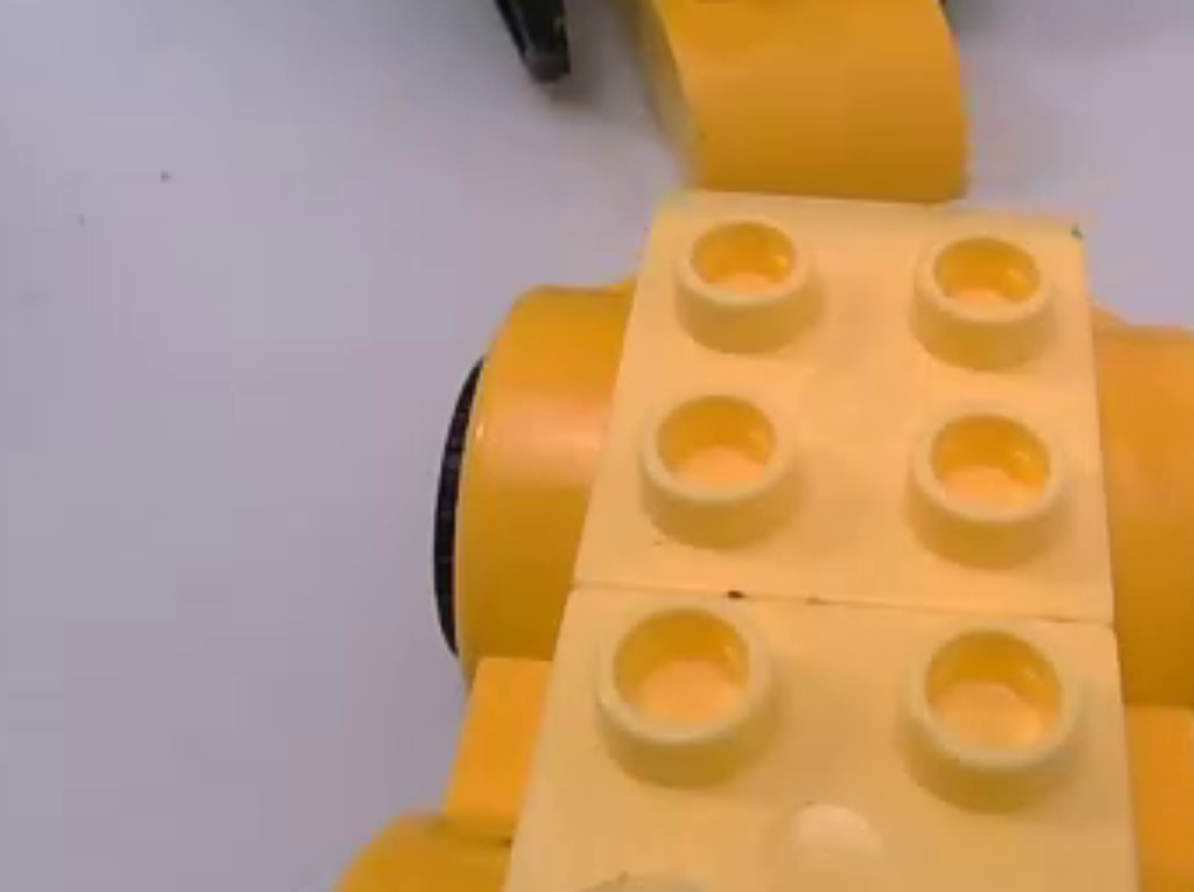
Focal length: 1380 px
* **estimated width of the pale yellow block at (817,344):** 3.0 centimetres.
